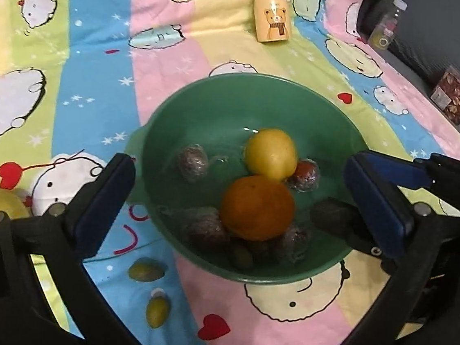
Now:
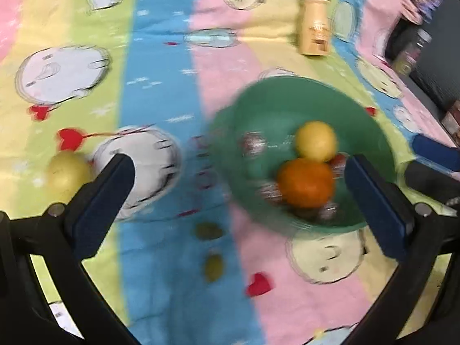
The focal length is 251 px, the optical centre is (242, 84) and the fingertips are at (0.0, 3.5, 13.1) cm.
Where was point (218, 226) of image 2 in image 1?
[160, 264]
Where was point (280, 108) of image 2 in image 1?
[225, 113]
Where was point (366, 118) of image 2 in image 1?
[332, 112]
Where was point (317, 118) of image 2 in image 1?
[272, 119]
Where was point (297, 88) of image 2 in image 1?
[242, 87]
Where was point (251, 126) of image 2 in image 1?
[192, 139]
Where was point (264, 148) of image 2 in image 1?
[208, 165]
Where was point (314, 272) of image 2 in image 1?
[282, 309]
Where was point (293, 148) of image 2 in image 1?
[243, 163]
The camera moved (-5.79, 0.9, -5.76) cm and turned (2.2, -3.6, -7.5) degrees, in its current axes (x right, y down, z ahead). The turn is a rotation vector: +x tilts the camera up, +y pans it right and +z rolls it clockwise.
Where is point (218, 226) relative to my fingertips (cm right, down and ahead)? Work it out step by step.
In image 1: (160, 264)
Lens distortion: too large to triangulate
Depth ≈ 22.7 cm
Right of the camera ≈ -2.5 cm
Down from the camera ≈ 14.6 cm
Offset = (right, down, depth) − fingertips = (-2.5, 14.6, 22.7) − (0.0, 3.5, 13.1) = (-2.5, 11.1, 9.6) cm
Between the fingers? no
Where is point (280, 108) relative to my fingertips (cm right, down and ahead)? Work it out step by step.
In image 1: (225, 113)
Lens distortion: small
Corrected for the turn = (225, 113) rotated by (-2.2, 3.6, 7.5) degrees = (236, 121)
Disparity in x = 236 − 280 = -44 px
Pixels from centre = 236 − 242 = -6 px
Depth = (focal length × move right − pixels from centre × move ahead) ÷ disparity = (251 × (-5.79) − (-6) × (-5.76)) ÷ (-44) = (-1453.29 − 34.56) ÷ (-44) = -1487.85 ÷ (-44) = 33.8 cm
Right of the camera = (x − centre x) × depth ÷ focal length = (280 − 242) × 33.8 ÷ 251 = 5.1 cm
Down from the camera = (y − centre y) × depth ÷ focal length = (108 − 84) × 33.8 ÷ 251 = 3.2 cm
Offset = (right, down, depth) − fingertips = (5.1, 3.2, 33.8) − (0.0, 3.5, 13.1) = (5.1, -0.3, 20.7) cm
Between the fingers? no
